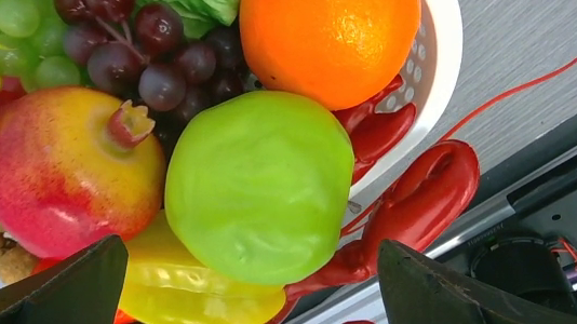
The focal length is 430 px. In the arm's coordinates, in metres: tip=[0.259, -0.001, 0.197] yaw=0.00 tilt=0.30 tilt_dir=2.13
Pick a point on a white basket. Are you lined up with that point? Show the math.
White basket: at (430, 69)
Where the gripper would land: (253, 241)
Offset right in the picture ≈ 0.070 m
Offset up in the picture ≈ 0.031 m
Picture right, in the arm's axes = (cos(yaw), sin(yaw)) = (cos(0.00), sin(0.00)) = (1.000, 0.000)
Picture up, in the arm's axes = (-sin(yaw), cos(yaw)) = (0.000, 1.000)
Move = offset right × picture right + offset up × picture up = 0.070 × (1.000, 0.000) + 0.031 × (0.000, 1.000) = (0.070, 0.031) m
New position = tip + move = (0.259, -0.001) + (0.070, 0.031) = (0.329, 0.030) m
Distance to move = √(0.070² + 0.031²) = 0.077 m
Lined up (within 0.02 m)? 0.077 ≥ 0.02, so no
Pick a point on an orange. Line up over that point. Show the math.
Orange: at (330, 4)
Where the gripper would land: (253, 241)
Offset right in the picture ≈ 0.018 m
Offset up in the picture ≈ 0.067 m
Picture right, in the arm's axes = (cos(yaw), sin(yaw)) = (cos(0.00), sin(0.00)) = (1.000, 0.000)
Picture up, in the arm's axes = (-sin(yaw), cos(yaw)) = (0.000, 1.000)
Move = offset right × picture right + offset up × picture up = 0.018 × (1.000, 0.000) + 0.067 × (0.000, 1.000) = (0.018, 0.067) m
New position = tip + move = (0.259, -0.001) + (0.018, 0.067) = (0.277, 0.066) m
Distance to move = √(0.018² + 0.067²) = 0.069 m
Lined up before the move (within 0.02 m)? 0.069 ≥ 0.02, so no
